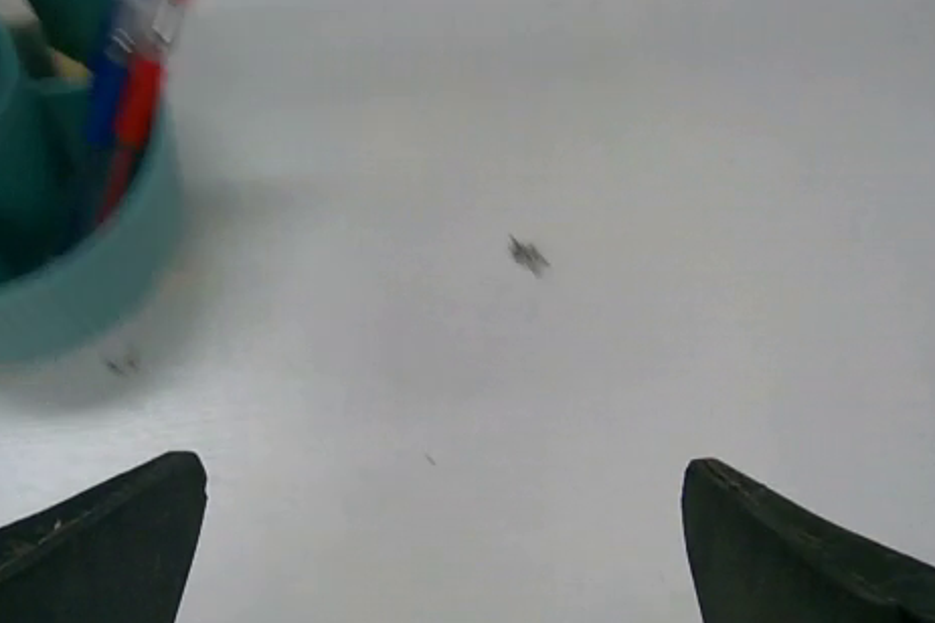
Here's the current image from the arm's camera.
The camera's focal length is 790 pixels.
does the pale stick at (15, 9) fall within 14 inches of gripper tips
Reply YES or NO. YES
